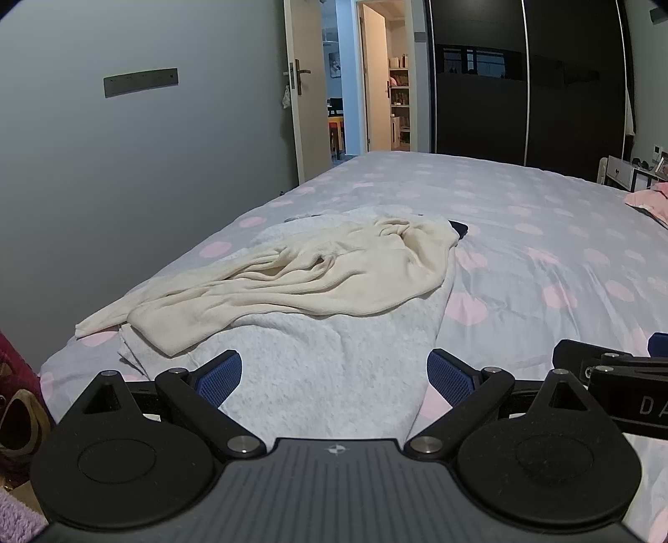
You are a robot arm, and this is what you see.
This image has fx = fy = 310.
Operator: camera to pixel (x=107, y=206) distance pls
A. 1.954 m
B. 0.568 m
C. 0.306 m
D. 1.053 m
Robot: D
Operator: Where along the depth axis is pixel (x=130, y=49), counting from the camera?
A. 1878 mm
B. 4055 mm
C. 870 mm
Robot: C
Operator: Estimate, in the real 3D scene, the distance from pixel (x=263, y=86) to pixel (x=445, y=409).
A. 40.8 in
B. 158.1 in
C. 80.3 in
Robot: C
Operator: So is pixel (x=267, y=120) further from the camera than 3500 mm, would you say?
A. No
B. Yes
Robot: A
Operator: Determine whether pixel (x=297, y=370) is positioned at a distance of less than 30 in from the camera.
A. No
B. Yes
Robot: B
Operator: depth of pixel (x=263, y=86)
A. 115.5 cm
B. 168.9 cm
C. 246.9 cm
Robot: B
